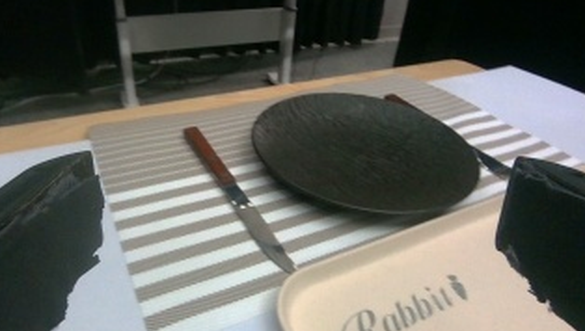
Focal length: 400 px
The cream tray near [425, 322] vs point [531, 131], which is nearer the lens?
cream tray near [425, 322]
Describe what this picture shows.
A dark round plate sits on a striped placemat with wooden-handled cutlery on either side and a cream tray in front, seen between two dark gripper fingers.
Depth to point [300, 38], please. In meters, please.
2.467
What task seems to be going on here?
The robot seems to be setting or clearing a table.
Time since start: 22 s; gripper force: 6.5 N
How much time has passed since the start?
22 s
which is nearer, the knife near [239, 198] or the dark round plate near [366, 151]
knife
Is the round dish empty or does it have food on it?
It is empty.
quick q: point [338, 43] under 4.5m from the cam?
yes
